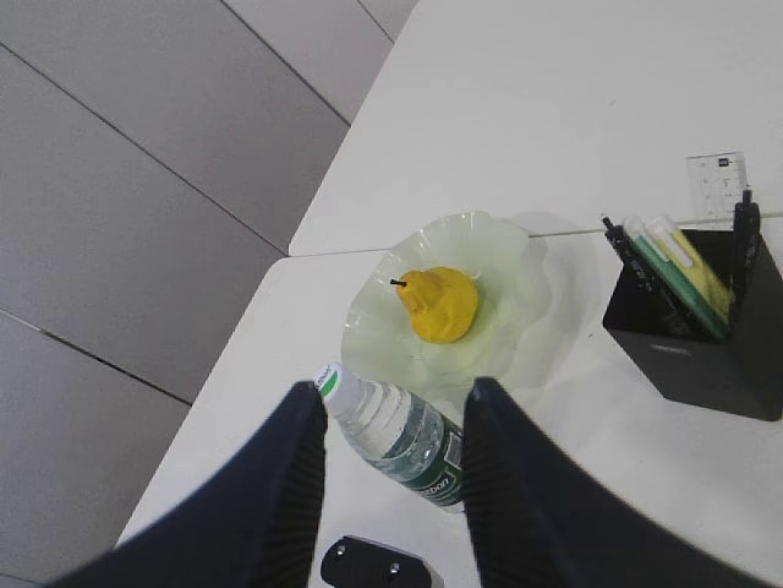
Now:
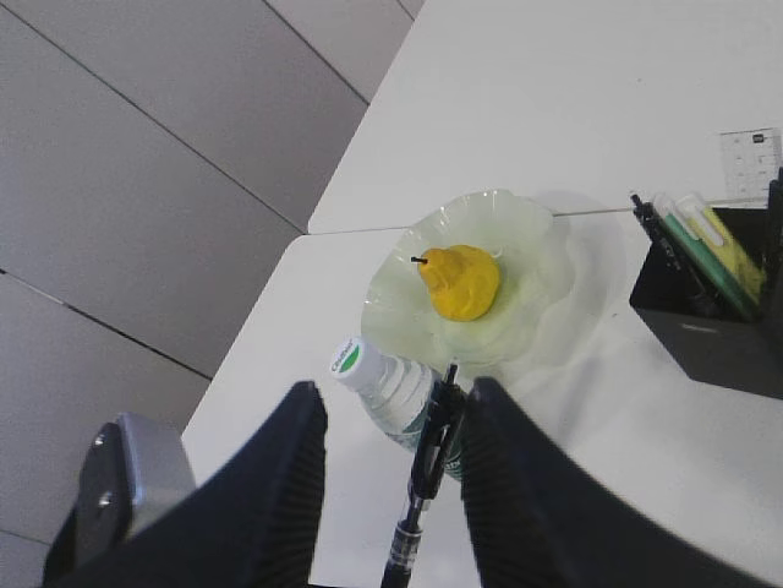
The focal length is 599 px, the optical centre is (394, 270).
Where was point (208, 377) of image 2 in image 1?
[188, 403]
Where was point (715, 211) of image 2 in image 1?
[683, 232]
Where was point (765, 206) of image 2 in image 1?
[731, 228]
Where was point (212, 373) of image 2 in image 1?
[191, 398]
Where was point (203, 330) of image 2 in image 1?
[183, 353]
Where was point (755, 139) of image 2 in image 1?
[720, 162]
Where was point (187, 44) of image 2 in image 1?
[167, 68]
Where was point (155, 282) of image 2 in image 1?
[135, 306]
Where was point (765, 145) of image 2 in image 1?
[730, 168]
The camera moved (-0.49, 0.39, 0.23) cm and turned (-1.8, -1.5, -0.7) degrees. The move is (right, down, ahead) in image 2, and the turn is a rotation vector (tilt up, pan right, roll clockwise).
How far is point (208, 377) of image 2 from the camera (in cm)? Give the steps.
Match in image 1: (188, 403)
Lens distortion: small
Corrected for the turn = (188, 403) rotated by (1.8, 1.5, 0.7) degrees = (205, 380)
Parallax in x = 205 - 208 = -3 px, too small to triangulate
Depth ~ 135.8 cm
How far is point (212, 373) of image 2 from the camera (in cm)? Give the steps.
Match in image 1: (191, 398)
Lens distortion: small
Corrected for the turn = (191, 398) rotated by (1.8, 1.5, 0.7) degrees = (208, 375)
Parallax in x = 208 - 212 = -4 px, too small to triangulate
Depth ~ 136.3 cm
